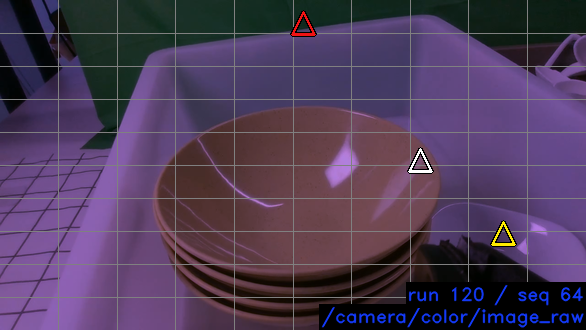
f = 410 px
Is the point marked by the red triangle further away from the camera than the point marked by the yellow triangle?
Yep.
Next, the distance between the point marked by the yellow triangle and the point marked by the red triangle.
Approximately 410 millimetres.
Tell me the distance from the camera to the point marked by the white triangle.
About 343 millimetres.
